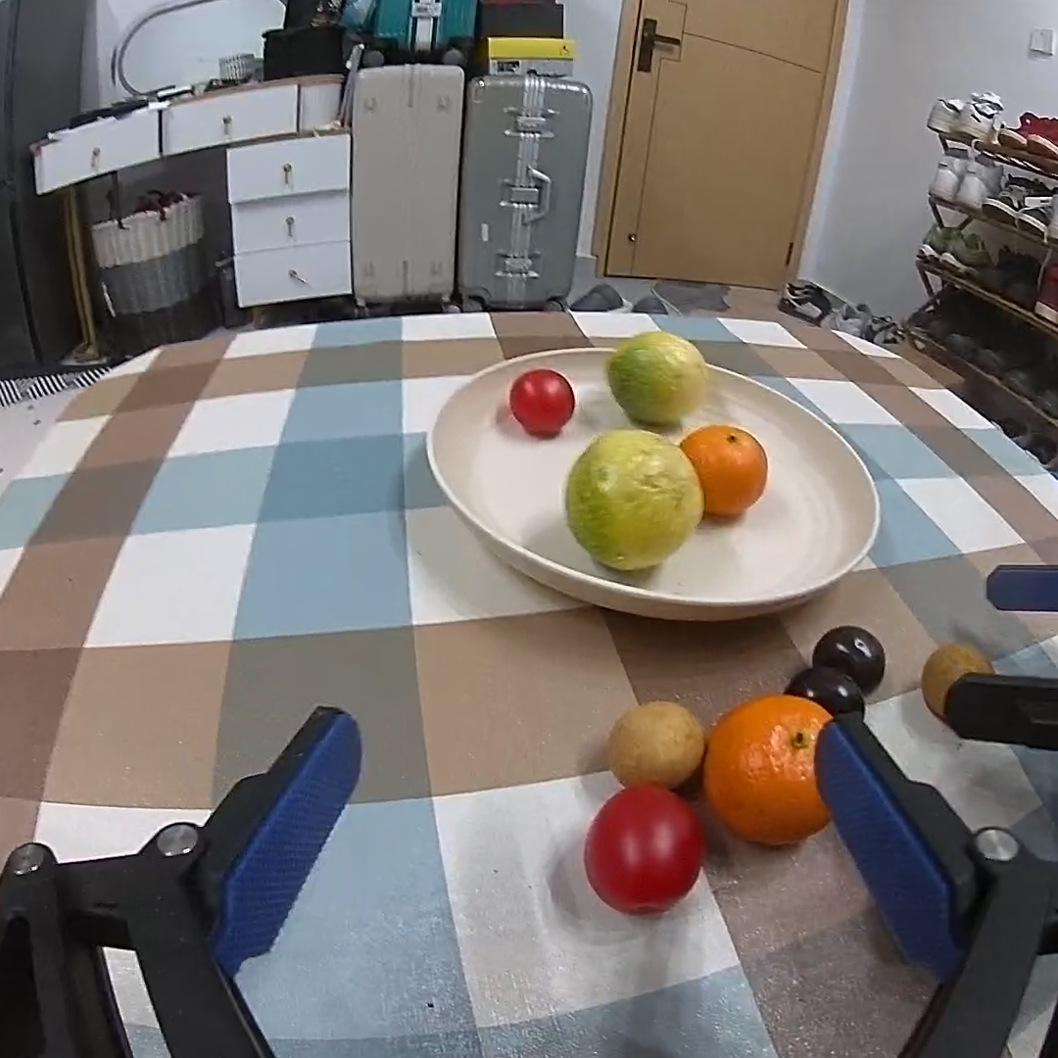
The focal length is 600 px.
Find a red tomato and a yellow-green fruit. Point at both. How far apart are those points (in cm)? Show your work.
Red tomato: at (539, 399), depth ≈ 32.0 cm
Yellow-green fruit: at (631, 496), depth ≈ 21.9 cm
Gap across the image ≈ 7.4 cm
Depth gap = 32.0 − 21.9 = 10.1 cm
Distance = √(gap across the image² + depth gap²) = √(7.4² + 10.1²) = 12.5 cm
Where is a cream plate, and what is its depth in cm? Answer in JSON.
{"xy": [810, 527], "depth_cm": 28.6}
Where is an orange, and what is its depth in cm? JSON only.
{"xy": [761, 788], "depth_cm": 15.4}
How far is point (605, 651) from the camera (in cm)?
22.8
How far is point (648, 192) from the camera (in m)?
2.174
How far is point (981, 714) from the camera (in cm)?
16.1
